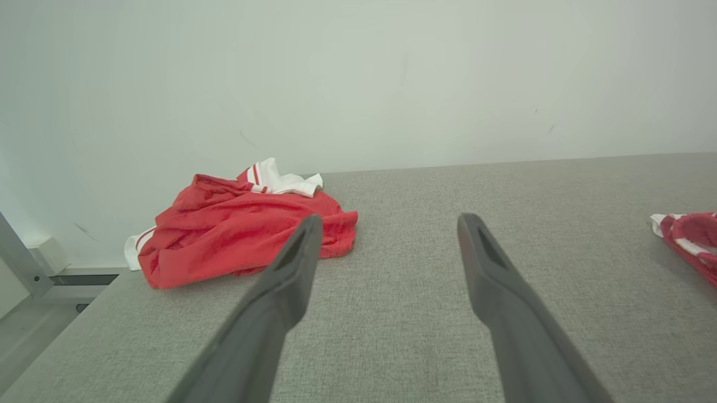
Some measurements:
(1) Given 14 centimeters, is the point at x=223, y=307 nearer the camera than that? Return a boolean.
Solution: false
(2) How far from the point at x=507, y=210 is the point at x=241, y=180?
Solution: 32.5 centimeters
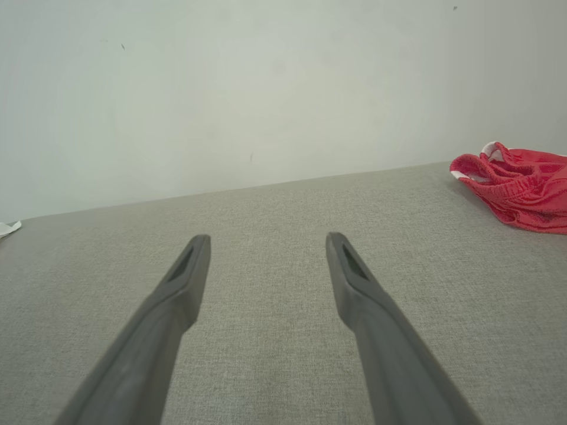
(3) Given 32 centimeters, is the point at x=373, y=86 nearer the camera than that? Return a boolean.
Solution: false
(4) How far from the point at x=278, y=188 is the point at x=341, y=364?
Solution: 30.8 centimeters
